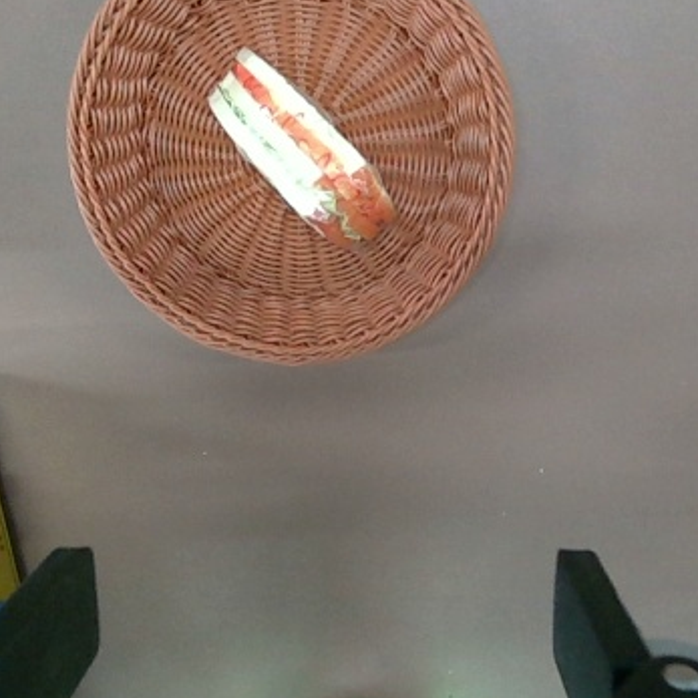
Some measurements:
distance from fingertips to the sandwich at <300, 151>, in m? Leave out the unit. 0.341
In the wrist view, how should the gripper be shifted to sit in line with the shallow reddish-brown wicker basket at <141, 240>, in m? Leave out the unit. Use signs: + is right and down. [-0.161, -0.038]
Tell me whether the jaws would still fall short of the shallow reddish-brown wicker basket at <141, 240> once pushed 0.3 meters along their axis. yes
